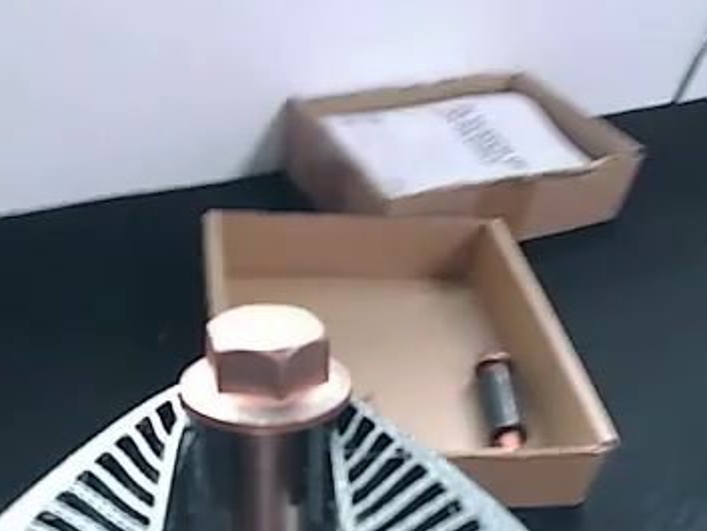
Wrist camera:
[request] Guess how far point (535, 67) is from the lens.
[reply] About 686 mm.
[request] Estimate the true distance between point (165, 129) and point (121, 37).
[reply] About 67 mm.
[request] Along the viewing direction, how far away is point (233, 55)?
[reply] About 541 mm.
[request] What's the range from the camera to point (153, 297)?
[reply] About 471 mm.
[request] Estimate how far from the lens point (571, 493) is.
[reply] About 408 mm.
